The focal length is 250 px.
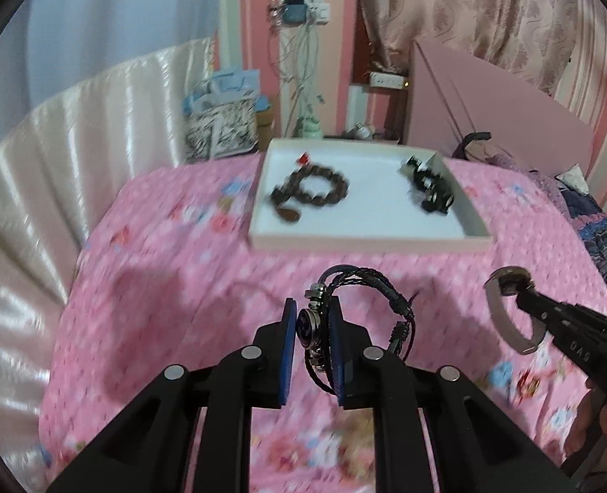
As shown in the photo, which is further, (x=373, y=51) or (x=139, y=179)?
(x=373, y=51)

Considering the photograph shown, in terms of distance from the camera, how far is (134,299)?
0.24 meters

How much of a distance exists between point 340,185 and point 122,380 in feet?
1.25

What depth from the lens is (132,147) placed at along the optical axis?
0.41 meters

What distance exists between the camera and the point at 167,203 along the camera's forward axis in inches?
13.97

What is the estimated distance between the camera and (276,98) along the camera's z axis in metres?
0.92

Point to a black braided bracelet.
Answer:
(364, 284)

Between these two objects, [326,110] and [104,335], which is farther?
[326,110]

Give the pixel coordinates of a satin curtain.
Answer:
(47,168)

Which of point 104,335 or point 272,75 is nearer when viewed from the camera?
point 104,335

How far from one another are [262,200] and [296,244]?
98 mm

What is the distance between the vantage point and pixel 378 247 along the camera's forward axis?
0.968 feet

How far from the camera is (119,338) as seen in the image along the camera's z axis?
0.20 m

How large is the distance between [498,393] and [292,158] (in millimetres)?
477

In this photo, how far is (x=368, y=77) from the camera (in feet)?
2.83

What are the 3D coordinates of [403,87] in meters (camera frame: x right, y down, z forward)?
(0.421, -0.677, 0.853)

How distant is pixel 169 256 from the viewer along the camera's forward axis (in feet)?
0.93

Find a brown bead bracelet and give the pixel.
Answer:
(311, 190)

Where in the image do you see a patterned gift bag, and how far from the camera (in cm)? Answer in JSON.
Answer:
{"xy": [222, 127], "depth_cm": 60.2}

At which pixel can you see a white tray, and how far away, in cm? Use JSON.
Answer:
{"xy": [372, 241], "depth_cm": 28.6}

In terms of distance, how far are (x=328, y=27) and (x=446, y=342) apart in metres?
1.06

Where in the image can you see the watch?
(509, 310)

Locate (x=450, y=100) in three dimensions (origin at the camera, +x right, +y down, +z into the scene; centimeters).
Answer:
(62.7, -62.9, 81.4)
